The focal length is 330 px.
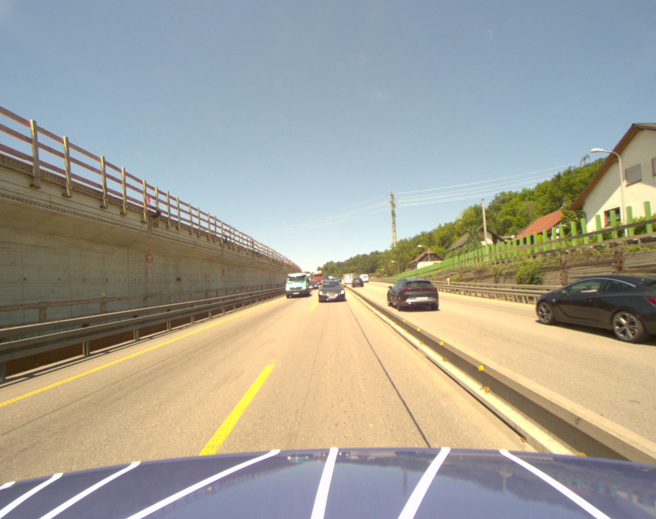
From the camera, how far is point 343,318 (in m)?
13.8

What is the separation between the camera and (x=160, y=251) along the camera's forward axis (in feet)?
57.0

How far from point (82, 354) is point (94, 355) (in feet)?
2.28

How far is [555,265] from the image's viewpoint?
51.8 ft

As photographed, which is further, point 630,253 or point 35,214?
point 630,253

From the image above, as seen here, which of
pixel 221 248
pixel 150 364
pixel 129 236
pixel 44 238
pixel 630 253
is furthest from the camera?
pixel 221 248

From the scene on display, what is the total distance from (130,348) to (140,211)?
7.40m

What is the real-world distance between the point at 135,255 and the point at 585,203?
35.5 meters

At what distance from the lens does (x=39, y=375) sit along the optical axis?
6641 mm

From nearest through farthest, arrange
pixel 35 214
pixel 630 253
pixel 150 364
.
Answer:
pixel 150 364, pixel 35 214, pixel 630 253

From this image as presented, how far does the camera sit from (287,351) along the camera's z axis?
7.80 meters

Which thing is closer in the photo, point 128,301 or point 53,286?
point 53,286

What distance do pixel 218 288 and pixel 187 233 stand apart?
27.4 feet

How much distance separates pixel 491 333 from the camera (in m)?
9.26

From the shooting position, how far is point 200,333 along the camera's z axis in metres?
11.4

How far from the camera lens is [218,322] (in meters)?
14.4

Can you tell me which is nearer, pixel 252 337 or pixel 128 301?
pixel 252 337

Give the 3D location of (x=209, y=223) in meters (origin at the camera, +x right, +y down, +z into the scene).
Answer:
(-7.81, -2.26, 22.11)

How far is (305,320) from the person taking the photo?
13.7m

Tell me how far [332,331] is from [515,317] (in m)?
6.97

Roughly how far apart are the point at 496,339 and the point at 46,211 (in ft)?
43.0

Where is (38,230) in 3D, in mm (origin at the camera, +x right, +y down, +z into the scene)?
(-8810, -850, 10330)

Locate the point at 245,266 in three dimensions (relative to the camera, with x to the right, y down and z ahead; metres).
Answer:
(-8.45, 0.78, 34.23)
